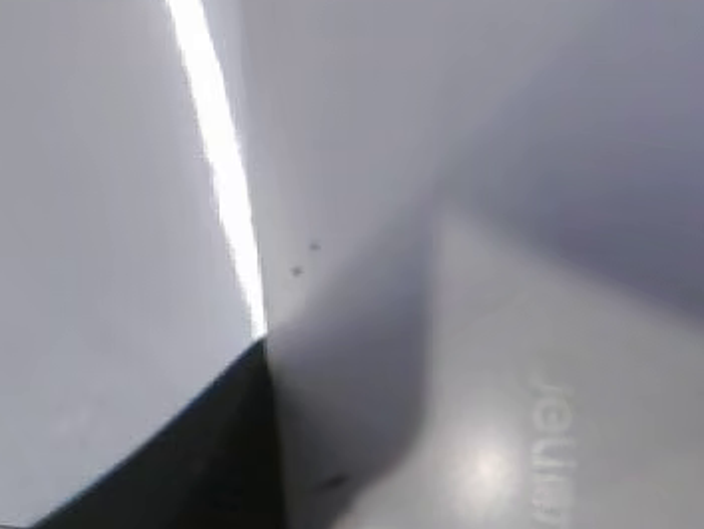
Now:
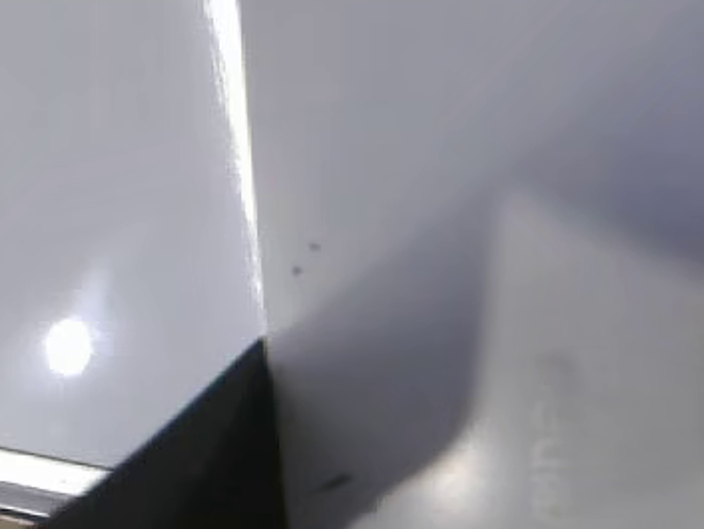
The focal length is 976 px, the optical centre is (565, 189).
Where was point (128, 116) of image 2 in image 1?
out of view
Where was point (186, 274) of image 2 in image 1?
[13, 293]
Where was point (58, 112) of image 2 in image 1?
out of view
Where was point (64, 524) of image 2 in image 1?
on the gripper
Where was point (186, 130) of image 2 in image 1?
out of view
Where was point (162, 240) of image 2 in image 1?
out of view
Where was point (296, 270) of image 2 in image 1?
moved
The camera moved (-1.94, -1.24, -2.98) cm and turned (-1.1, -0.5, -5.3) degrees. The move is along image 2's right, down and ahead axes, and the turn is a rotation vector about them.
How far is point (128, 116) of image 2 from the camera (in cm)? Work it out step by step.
In image 1: out of view, so can't triangulate
Estimated depth ≈ 20.2 cm
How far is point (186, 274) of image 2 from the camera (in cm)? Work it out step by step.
In image 1: (13, 293)
Lens distortion: small
Corrected for the turn = (13, 293) rotated by (1.1, 0.5, 5.3) degrees = (19, 223)
Disparity in x = 19 − 186 = -167 px
Pixels from centre = 19 − 565 = -546 px
Depth = (focal length × move right − pixels from centre × move ahead) / disparity = (976 × (-1.94) − (-546) × (-2.98)) / (-167) = (-1893.44 − 1627.08) / (-167) = -3520.52 / (-167) = 21.1 cm
